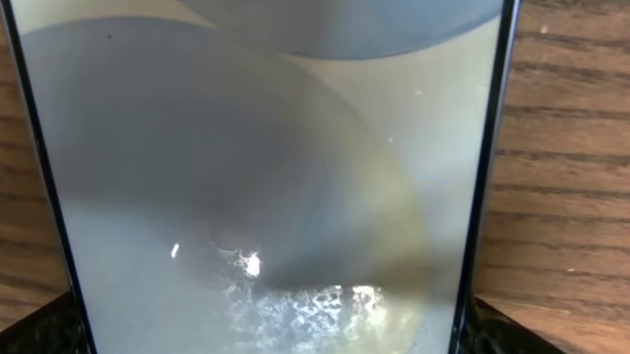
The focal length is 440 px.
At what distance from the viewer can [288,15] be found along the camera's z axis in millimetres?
63

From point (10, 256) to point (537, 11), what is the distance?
110mm

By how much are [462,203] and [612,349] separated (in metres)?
0.062

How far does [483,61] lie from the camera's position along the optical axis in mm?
67

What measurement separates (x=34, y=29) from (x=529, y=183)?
90 mm

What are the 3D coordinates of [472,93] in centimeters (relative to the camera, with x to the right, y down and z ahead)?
(2.4, -1.3, 6.9)

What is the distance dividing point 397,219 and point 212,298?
0.122ft

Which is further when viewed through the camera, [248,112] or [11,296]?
[11,296]

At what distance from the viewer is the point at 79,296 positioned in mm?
82

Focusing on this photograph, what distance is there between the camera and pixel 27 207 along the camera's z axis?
0.274ft

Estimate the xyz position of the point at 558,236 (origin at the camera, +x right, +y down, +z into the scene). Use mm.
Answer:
(49, 12, 93)

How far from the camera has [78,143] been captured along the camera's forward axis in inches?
2.72

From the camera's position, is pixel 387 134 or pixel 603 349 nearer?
pixel 387 134

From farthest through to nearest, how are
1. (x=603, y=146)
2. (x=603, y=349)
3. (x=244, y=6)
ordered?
(x=603, y=349)
(x=603, y=146)
(x=244, y=6)

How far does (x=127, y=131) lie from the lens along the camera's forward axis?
2.69 inches

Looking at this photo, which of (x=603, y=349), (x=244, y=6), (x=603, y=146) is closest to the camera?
(x=244, y=6)

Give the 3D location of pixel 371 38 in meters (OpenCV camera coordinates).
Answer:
(0.008, -0.020, 0.065)

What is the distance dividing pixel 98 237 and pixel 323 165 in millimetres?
42

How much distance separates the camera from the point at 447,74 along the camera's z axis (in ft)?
0.222

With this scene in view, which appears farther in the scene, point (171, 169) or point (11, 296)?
point (11, 296)

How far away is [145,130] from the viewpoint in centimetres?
6.8

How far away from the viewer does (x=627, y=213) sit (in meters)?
0.092

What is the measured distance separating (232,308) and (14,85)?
0.057 meters
